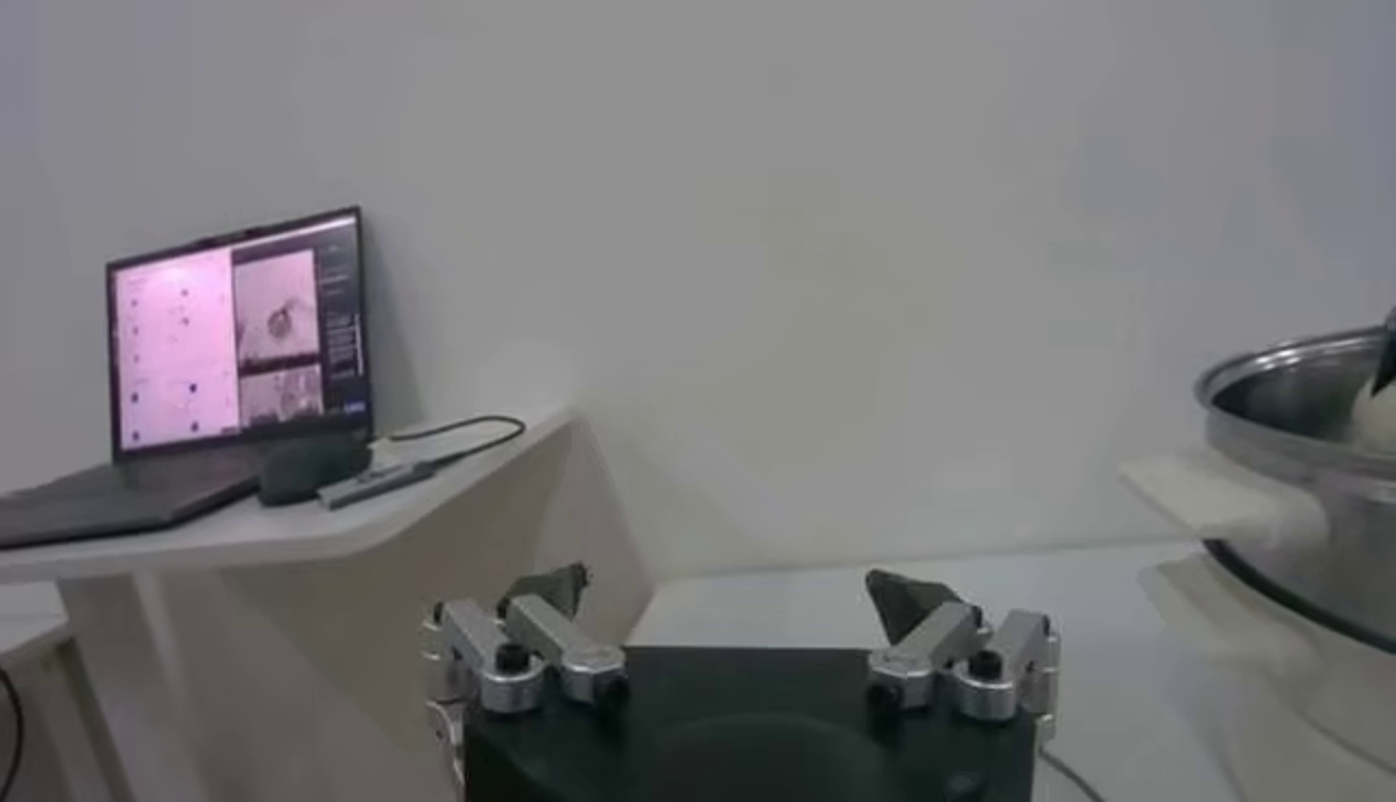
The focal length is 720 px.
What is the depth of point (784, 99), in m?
0.705
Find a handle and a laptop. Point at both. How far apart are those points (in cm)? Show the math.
Handle: at (1224, 502), depth ≈ 29.3 cm
Laptop: at (234, 310), depth ≈ 87.4 cm
Difference in the image plane ≈ 80.1 cm
Depth difference = 87.4 − 29.3 = 58.1 cm
Straight-line distance = √(difference in the image plane² + depth difference²) = √(80.1² + 58.1²) = 99.0 cm
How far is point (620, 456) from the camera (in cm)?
80.0
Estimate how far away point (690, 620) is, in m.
0.694
